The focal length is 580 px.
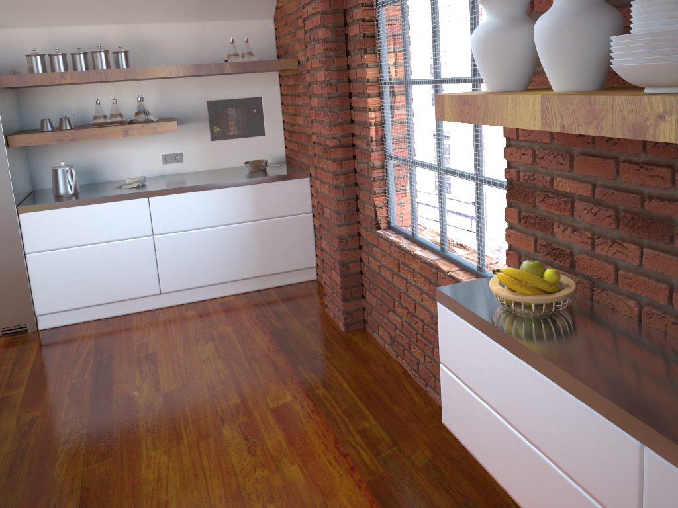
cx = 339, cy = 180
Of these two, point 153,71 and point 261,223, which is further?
point 261,223

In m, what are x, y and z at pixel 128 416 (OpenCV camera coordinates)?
(-1.02, 1.15, 2.83)

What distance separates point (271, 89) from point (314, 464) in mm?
3240

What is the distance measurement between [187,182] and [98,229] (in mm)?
689

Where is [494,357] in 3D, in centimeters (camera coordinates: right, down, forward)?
(42, 48, 158)

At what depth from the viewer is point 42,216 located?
3843mm

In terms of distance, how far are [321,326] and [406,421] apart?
116 cm

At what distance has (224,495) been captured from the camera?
224 centimetres

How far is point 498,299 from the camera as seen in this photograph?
163 cm

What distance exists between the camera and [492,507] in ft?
6.82

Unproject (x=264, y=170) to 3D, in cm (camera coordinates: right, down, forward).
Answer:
(-59, -8, 462)

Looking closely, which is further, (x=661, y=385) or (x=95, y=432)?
(x=95, y=432)

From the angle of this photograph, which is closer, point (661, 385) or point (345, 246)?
point (661, 385)

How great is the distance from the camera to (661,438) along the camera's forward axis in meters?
1.06

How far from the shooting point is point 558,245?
180 centimetres

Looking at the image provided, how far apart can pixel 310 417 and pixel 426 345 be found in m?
0.64

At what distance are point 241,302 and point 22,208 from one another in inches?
62.3

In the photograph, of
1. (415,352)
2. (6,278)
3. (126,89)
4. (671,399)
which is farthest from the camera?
(126,89)

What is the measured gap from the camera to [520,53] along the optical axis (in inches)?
59.8

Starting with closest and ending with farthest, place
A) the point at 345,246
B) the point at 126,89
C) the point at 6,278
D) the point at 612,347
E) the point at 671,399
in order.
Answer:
the point at 671,399 < the point at 612,347 < the point at 345,246 < the point at 6,278 < the point at 126,89

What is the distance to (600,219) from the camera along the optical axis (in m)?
1.61

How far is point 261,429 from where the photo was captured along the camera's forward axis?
2645 mm

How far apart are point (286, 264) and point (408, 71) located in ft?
6.98
